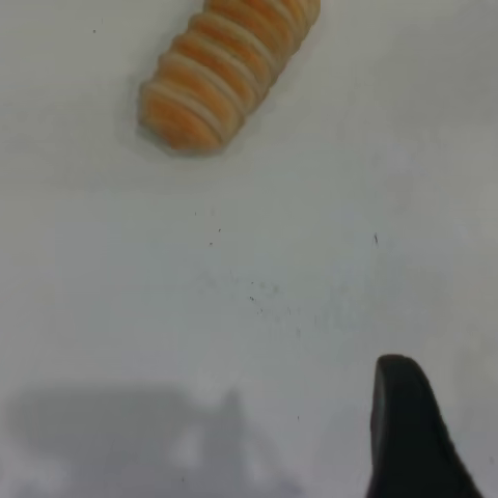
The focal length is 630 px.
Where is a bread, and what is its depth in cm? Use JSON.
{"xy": [224, 73], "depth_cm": 37.5}
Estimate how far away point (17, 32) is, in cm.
39.7
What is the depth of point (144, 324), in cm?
37.1
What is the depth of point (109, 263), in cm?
37.5
